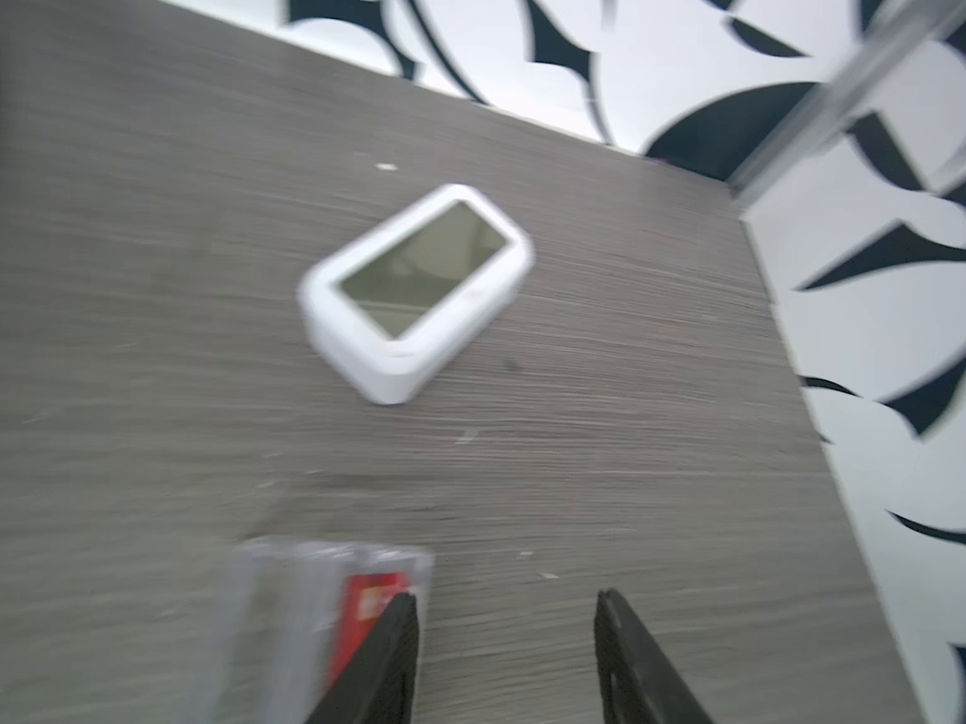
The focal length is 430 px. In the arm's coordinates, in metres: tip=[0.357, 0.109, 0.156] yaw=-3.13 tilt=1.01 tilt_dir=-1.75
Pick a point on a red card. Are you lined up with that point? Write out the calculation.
Red card: at (368, 601)
Spot straight below the gripper: (436, 618)
Offset right in the picture ~ -0.034 m
Offset up in the picture ~ 0.005 m
Picture right, in the arm's axes = (cos(yaw), sin(yaw)) = (cos(-3.13), sin(-3.13)) = (-1.000, -0.012)
Picture up, in the arm's axes = (-sin(yaw), cos(yaw)) = (0.012, -1.000)
Move = offset right * picture right + offset up * picture up = -0.034 * (-1.000, -0.012) + 0.005 * (0.012, -1.000) = (0.034, -0.005) m
New position = tip + move = (0.357, 0.109) + (0.034, -0.005) = (0.391, 0.104) m
Distance to move = sqrt(0.034**2 + (-0.005)**2) = 0.034 m
Lined up (within 0.02 m)? 0.034 >= 0.02, so no
